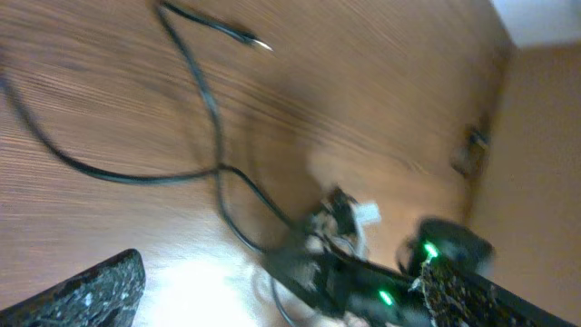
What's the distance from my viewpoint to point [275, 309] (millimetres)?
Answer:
about 393 millimetres
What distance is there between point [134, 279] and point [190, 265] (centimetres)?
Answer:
about 23.1 centimetres
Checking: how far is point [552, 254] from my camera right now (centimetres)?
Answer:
about 70.7 centimetres
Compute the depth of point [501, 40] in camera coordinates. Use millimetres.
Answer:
about 750 millimetres
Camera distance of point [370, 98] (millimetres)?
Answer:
about 443 millimetres
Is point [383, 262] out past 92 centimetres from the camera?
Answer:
no
